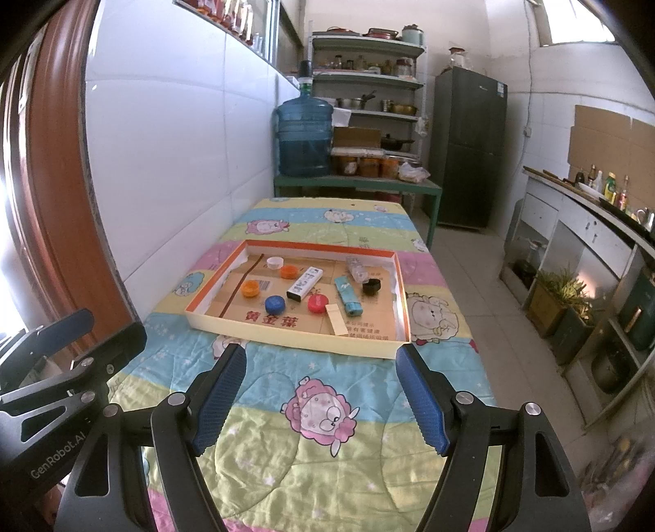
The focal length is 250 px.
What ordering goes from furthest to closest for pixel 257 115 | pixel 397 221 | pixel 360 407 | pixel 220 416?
pixel 257 115 > pixel 397 221 > pixel 360 407 > pixel 220 416

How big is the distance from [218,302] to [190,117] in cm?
38.6

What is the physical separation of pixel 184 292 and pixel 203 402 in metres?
0.39

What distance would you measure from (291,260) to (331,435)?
1.106 ft

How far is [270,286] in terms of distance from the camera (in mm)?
408

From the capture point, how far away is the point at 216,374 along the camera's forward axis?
0.08m

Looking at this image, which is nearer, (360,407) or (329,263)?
(360,407)

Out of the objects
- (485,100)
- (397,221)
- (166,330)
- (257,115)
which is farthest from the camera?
(485,100)

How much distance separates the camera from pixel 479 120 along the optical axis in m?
1.48

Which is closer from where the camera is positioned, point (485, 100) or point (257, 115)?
point (257, 115)

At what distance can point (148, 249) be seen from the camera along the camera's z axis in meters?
0.34

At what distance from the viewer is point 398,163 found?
3.710ft

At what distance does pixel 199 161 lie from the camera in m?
0.47

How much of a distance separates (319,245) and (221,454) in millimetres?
387

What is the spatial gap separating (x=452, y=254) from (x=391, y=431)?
170.7 centimetres

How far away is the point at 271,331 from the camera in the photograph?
0.981 feet

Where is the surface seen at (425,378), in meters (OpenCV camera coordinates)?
(0.037, 0.036, 0.081)

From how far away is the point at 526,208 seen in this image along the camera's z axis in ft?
3.54

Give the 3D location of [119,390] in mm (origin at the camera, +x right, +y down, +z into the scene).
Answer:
(-262, 143, 222)

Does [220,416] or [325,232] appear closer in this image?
[220,416]

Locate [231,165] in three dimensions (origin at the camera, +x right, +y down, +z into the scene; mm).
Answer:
(-261, -325, 637)

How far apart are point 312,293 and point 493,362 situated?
0.94 meters

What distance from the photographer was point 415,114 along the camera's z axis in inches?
68.03
